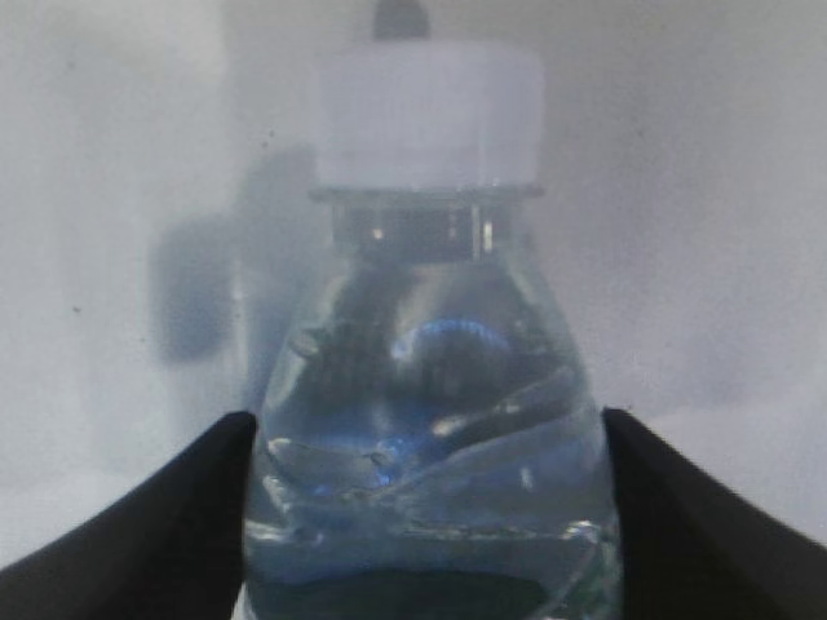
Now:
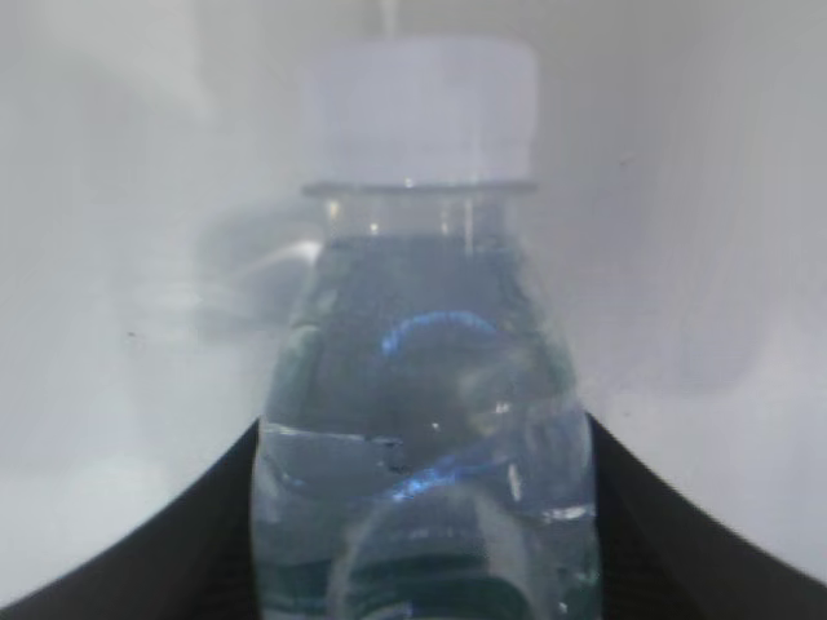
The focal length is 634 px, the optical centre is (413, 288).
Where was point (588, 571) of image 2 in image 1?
on the gripper
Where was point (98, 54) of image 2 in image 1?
out of view
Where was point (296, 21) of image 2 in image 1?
out of view
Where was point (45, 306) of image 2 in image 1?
out of view
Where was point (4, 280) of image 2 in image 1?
out of view
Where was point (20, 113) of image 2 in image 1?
out of view
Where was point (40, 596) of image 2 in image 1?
on the gripper
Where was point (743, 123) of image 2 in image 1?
[807, 80]
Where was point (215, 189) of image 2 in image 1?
[154, 134]
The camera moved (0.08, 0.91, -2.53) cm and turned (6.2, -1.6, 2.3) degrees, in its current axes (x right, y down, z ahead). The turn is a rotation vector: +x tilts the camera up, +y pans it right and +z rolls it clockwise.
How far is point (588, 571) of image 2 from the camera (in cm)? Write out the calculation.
Same point in image 1: it moves with the camera, so can't triangulate
Depth ≈ 9.8 cm
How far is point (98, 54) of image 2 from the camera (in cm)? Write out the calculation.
Same point in image 1: out of view, so can't triangulate
Depth ≈ 13.5 cm
